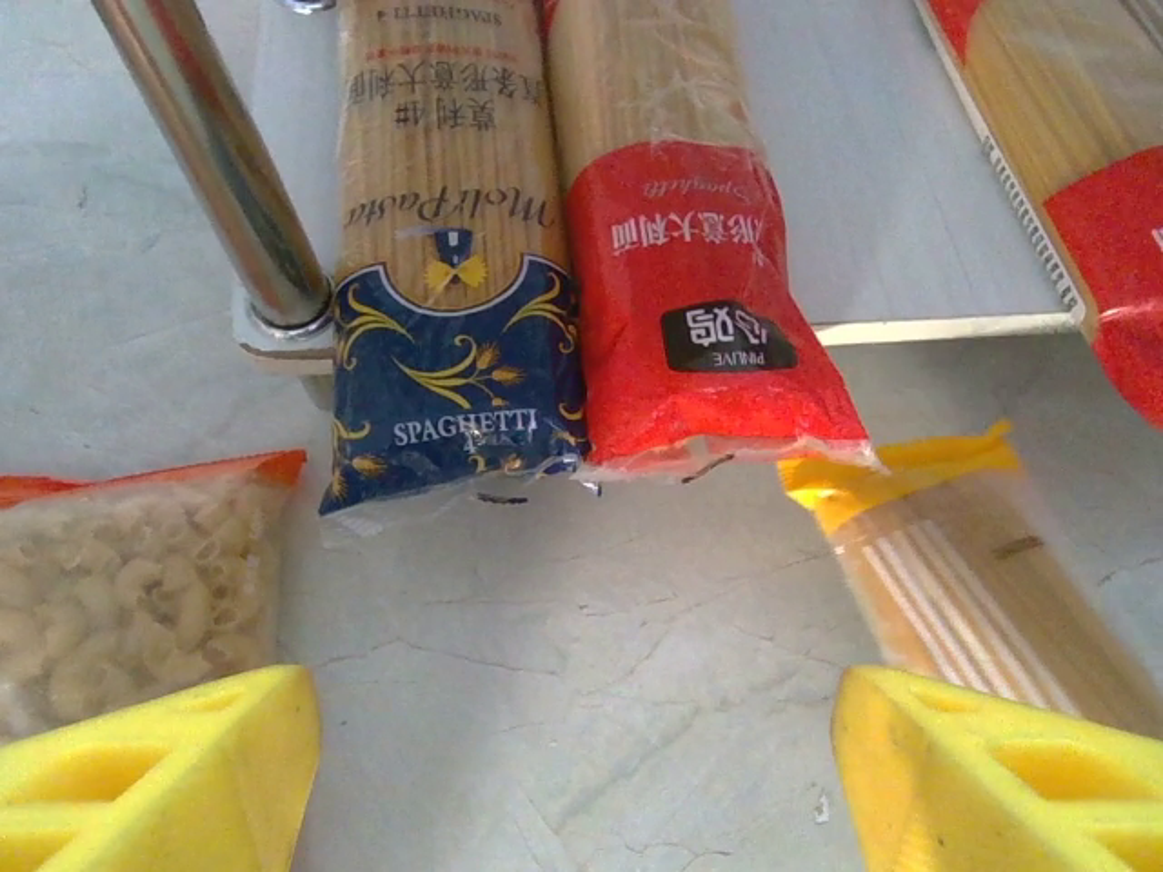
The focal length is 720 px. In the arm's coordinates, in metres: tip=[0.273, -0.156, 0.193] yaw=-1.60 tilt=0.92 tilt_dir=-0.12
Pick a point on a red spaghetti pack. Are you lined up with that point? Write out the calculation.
Red spaghetti pack: at (709, 371)
Spot straight below the gripper: (514, 758)
Error right in the picture ≈ 0.045 m
Error up in the picture ≈ 0.092 m
Picture right, in the arm's axes = (cos(yaw), sin(yaw)) = (cos(-1.60), sin(-1.60)) = (-0.029, -1.000)
Picture up, in the arm's axes = (-sin(yaw), cos(yaw)) = (1.000, -0.029)
Move = error right × picture right + error up × picture up = 0.045 × (-0.029, -1.000) + 0.092 × (1.000, -0.029) = (0.091, -0.048) m
Target = tip + move = (0.273, -0.156) + (0.091, -0.048) = (0.364, -0.204) m
Distance to move = √(0.091² + (-0.048)²) = 0.103 m
Lined up (within 0.02 m)? 0.103 ≥ 0.02, so no
